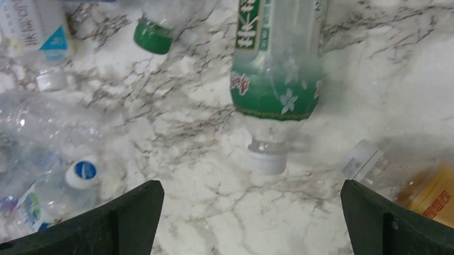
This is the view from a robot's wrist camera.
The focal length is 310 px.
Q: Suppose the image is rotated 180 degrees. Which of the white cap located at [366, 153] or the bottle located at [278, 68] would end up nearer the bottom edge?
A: the bottle
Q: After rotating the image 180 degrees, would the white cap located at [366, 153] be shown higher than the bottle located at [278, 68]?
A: yes
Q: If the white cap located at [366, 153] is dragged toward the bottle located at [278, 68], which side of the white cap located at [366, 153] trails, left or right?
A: right
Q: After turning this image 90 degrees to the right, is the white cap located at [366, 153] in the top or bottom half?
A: bottom
